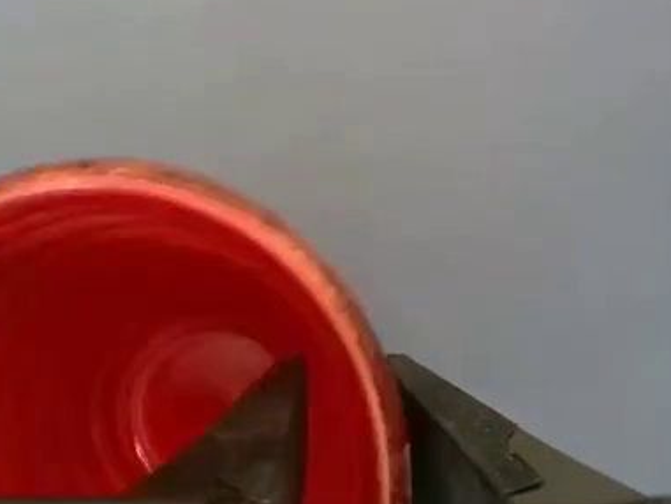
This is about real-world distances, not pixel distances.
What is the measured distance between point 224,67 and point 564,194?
0.390ft

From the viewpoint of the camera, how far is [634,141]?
7.54 inches

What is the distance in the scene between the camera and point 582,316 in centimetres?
18.1

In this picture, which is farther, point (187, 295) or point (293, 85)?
point (293, 85)

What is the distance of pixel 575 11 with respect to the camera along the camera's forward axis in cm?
20.0

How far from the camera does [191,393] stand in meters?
0.143

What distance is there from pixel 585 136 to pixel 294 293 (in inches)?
5.88

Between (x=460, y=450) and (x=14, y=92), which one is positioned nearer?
(x=460, y=450)

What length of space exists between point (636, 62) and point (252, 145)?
0.129m

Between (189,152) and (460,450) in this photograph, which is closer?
(460,450)

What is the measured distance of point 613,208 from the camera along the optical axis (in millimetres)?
187

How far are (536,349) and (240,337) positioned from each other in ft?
0.307

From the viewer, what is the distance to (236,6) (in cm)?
19.8

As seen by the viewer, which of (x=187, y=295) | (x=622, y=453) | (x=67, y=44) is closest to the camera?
(x=187, y=295)

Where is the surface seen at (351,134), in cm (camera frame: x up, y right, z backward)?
(3.8, 0.5, -19.0)

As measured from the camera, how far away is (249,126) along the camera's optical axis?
190 millimetres

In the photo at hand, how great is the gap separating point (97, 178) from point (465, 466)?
60mm

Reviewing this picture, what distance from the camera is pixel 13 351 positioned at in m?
0.105

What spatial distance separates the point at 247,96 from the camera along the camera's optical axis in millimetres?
192

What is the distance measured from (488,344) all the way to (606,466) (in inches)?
1.94

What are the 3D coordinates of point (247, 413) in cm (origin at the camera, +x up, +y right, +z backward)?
(-2.2, -1.2, -7.8)

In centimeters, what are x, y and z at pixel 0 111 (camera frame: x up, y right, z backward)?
(4.8, -11.5, -18.9)

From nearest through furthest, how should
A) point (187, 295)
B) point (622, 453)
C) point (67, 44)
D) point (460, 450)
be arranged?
point (460, 450) < point (187, 295) < point (622, 453) < point (67, 44)
